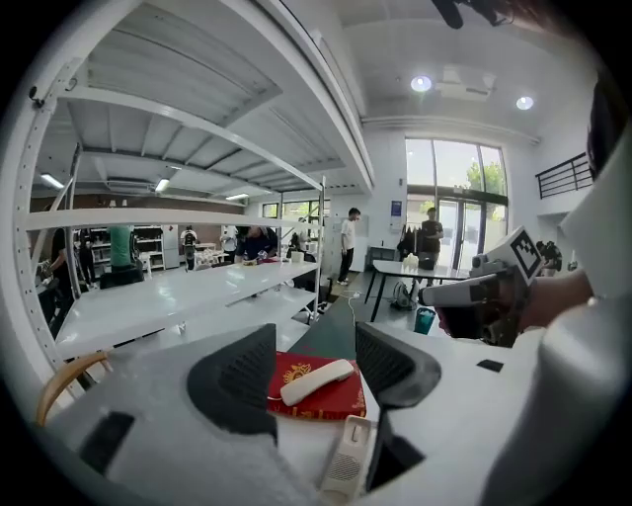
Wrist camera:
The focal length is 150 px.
distance from the point at 313,314 to the point at 440,208, in centimeters? Answer in a sentence. The point at 313,314 and the point at 440,208 sit about 470 centimeters from each other.
Find which of the point at 254,171 and the point at 320,175 lies farther from the camera. Answer in a sentence. Between the point at 254,171 and the point at 320,175, the more distant from the lens is the point at 320,175.
What's the range from the camera to the white telephone handset seen at 316,382, in centimeters? Answer in a sentence. The distance between the camera and the white telephone handset seen at 316,382 comes out to 28 centimeters.
